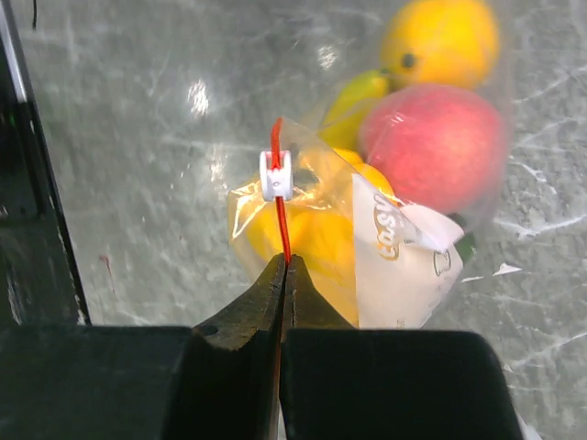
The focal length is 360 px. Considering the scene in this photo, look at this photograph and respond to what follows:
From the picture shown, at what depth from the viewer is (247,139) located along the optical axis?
1.140 feet

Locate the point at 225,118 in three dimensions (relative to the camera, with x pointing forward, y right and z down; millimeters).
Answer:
(347, -73, -96)

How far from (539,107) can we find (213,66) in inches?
12.14

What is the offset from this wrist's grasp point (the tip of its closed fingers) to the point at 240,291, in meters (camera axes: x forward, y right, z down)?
(0.209, -0.054, 0.054)

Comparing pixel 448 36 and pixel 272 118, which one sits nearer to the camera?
pixel 448 36

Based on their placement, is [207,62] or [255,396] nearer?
[255,396]

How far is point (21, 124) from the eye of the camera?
35.5cm

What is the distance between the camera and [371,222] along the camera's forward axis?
5.15 inches

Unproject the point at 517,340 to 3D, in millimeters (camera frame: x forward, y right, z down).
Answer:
(346, 210, 119)

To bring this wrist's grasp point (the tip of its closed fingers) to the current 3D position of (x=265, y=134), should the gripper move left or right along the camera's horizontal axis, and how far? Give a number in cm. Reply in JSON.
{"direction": "left", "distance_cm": 2.8}

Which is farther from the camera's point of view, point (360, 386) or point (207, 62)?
point (207, 62)

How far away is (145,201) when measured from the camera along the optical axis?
358 millimetres

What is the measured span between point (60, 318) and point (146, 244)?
0.122 metres

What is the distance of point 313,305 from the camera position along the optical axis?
9.0cm

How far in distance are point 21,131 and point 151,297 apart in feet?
0.686

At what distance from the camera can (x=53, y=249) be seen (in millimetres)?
363

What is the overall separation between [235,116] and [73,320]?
267 mm

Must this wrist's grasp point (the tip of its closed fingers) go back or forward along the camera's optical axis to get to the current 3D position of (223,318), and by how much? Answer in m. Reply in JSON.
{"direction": "back", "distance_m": 0.067}

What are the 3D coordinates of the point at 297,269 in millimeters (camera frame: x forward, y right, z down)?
(122, -1, 17)

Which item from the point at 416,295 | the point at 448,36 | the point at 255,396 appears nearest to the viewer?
the point at 255,396

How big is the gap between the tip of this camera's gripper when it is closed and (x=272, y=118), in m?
0.227

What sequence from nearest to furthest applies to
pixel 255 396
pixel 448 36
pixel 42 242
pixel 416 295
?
pixel 255 396 → pixel 416 295 → pixel 448 36 → pixel 42 242

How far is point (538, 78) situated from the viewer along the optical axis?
1.077 ft

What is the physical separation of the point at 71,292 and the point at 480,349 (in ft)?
1.386

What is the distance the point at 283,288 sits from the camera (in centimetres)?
10.5

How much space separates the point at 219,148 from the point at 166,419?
1.109 feet

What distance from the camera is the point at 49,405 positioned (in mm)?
30
